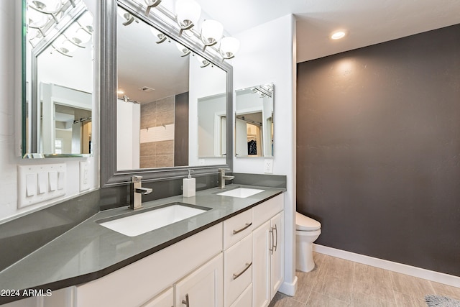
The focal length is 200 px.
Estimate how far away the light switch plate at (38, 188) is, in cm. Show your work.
Opposite edges: (17, 186), (66, 186)
Actual span ≈ 14.8 cm
Span in the image = 66 - 17 = 49 px
Depth = focal length × actual span / span in the image = 200 × 14.8 / 49 = 60.4 cm
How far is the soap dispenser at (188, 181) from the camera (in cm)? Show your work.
Opposite edges: (189, 169), (189, 197)
Actual span ≈ 20.5 cm
Span in the image = 197 - 169 = 28 px
Depth = focal length × actual span / span in the image = 200 × 20.5 / 28 = 146.4 cm
